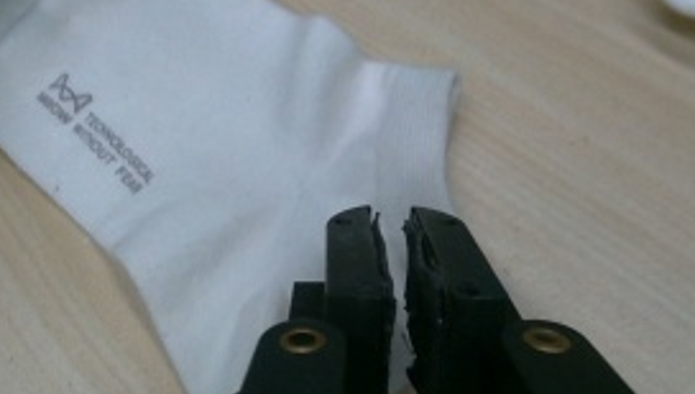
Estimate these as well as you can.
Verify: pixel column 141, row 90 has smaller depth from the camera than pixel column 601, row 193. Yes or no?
no
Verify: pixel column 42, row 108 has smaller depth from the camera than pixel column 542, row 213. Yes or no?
no
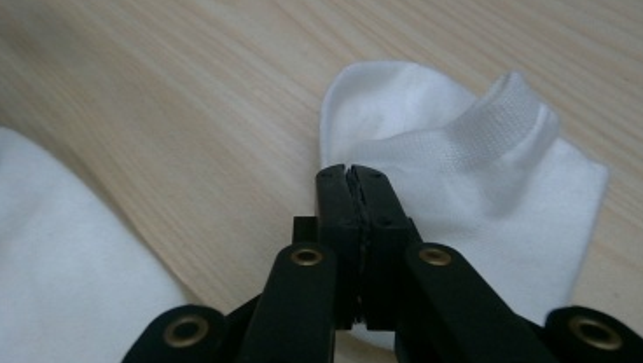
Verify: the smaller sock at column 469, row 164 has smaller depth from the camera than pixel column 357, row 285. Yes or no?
no
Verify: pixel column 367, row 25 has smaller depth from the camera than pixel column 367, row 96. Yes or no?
no
